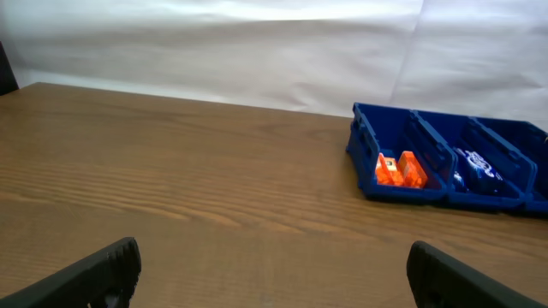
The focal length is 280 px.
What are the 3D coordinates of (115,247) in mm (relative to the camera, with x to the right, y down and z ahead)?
(-48, 29, 87)

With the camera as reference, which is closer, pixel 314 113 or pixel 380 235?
pixel 380 235

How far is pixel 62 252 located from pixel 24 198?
0.365 ft

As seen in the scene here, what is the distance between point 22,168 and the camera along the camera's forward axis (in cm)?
37.1

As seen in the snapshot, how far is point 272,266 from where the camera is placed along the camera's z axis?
0.914 ft

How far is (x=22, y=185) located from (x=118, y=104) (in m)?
0.260

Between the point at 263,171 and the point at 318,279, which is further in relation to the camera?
the point at 263,171

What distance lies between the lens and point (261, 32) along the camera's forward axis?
517 mm

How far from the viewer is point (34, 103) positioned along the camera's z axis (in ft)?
1.749

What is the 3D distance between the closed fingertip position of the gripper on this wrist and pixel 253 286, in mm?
185

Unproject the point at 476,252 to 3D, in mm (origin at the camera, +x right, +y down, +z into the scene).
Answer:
(239, 113, 315)

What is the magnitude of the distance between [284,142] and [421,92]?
1.000ft

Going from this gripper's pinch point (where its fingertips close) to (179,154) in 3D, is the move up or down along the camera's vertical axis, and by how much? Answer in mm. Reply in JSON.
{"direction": "up", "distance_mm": 36}

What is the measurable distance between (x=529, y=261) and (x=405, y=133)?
221mm

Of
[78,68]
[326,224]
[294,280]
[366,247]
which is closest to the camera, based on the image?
[294,280]

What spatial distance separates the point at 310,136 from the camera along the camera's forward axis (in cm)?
52.2

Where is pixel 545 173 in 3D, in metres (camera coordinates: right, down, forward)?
(0.410, 0.027, 0.407)

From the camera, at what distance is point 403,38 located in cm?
50.3

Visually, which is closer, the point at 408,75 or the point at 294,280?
the point at 294,280

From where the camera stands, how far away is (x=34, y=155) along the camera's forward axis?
39.7 cm

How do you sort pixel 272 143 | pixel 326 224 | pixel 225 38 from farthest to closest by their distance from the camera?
pixel 225 38 > pixel 272 143 > pixel 326 224

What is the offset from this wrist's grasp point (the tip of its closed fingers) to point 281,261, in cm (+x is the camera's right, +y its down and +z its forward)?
(1.3, 7.4, 18.8)

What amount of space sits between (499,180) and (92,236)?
1.637ft

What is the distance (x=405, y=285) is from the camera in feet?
0.896

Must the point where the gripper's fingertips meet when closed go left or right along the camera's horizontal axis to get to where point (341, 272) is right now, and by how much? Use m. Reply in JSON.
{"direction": "right", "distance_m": 0.074}

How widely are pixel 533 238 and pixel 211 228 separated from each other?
0.396 m

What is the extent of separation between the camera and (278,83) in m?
0.569
